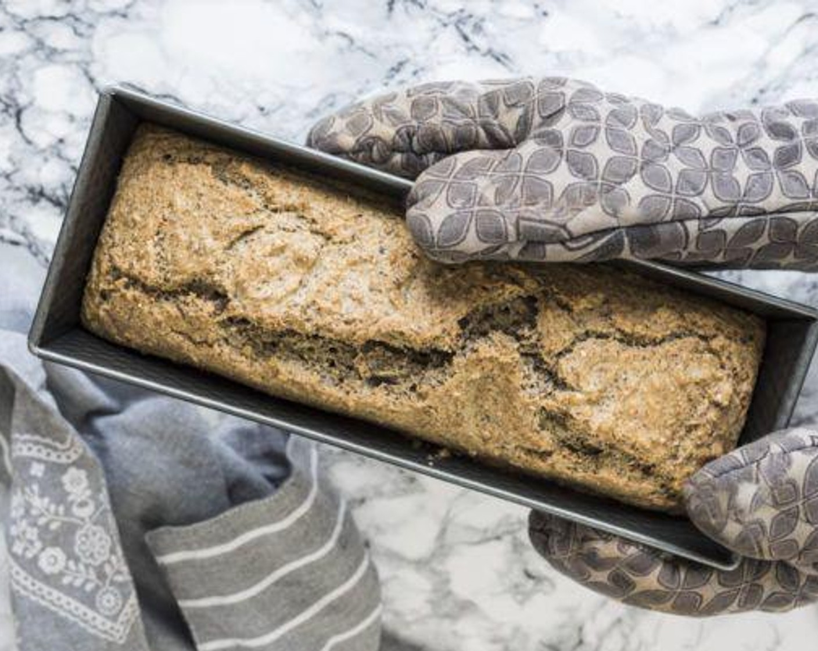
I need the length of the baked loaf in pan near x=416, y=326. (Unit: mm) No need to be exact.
265

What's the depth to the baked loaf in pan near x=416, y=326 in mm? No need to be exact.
668

